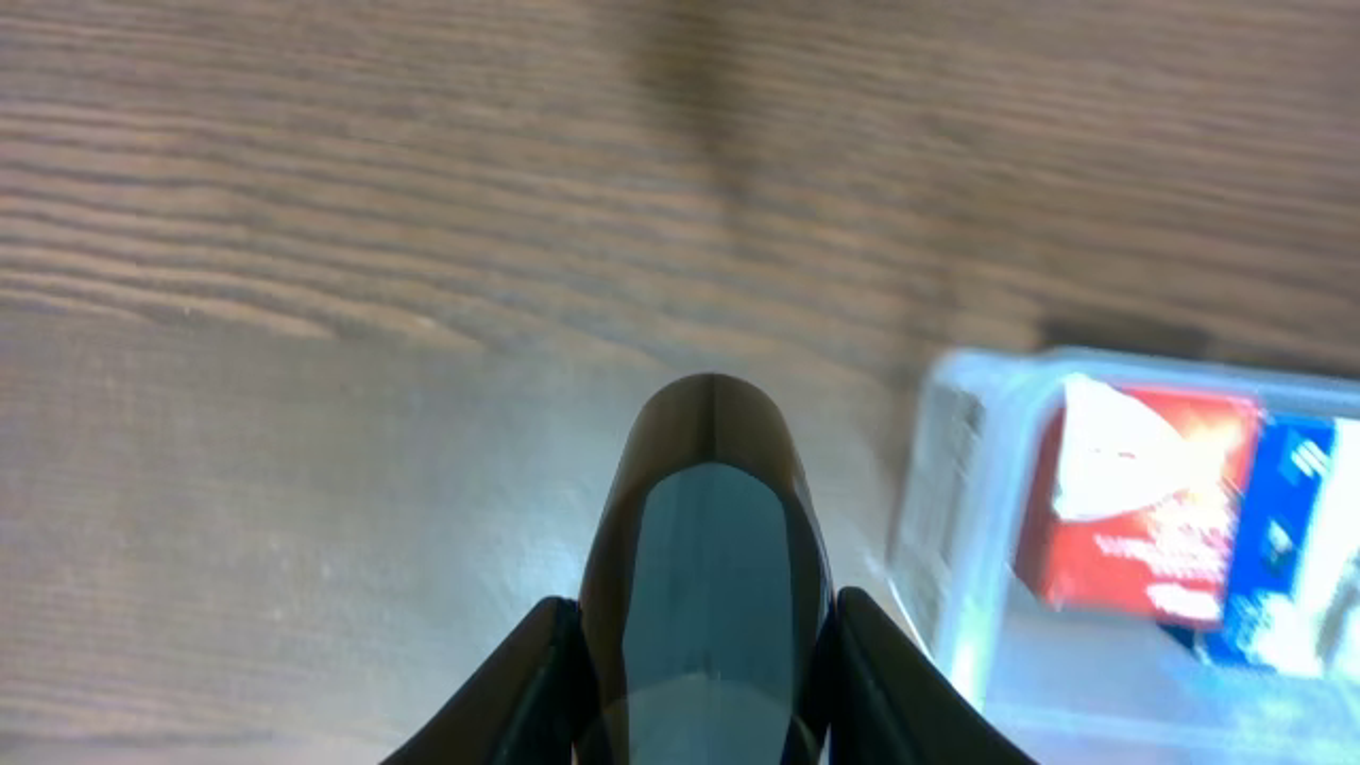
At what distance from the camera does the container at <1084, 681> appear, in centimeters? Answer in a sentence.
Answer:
I'd estimate 30.4 cm.
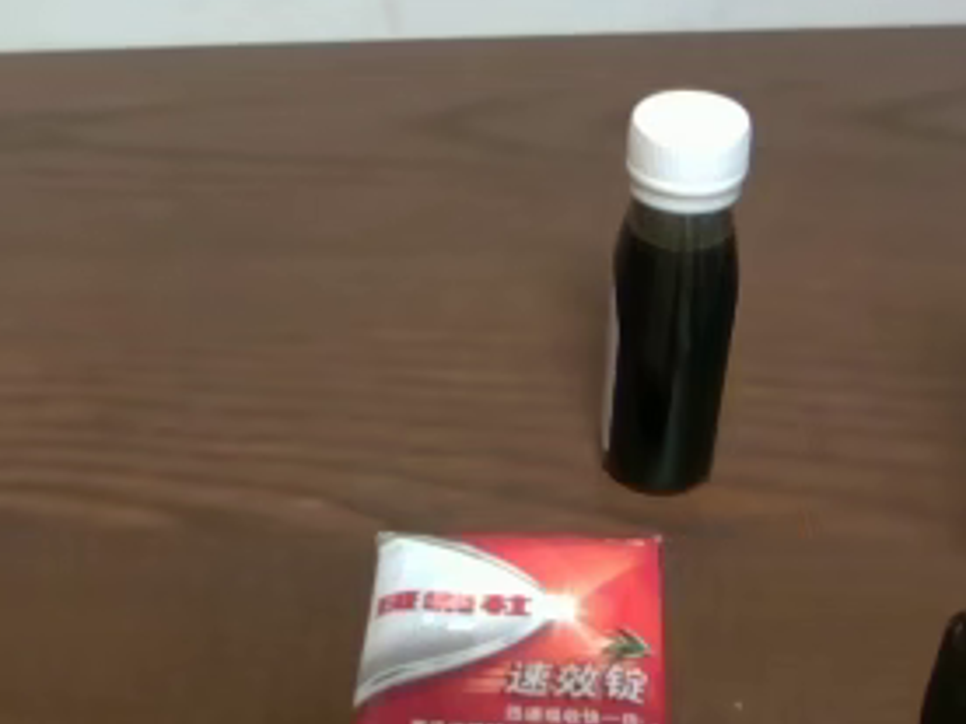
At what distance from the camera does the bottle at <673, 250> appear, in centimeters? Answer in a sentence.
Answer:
I'd estimate 28.8 cm.
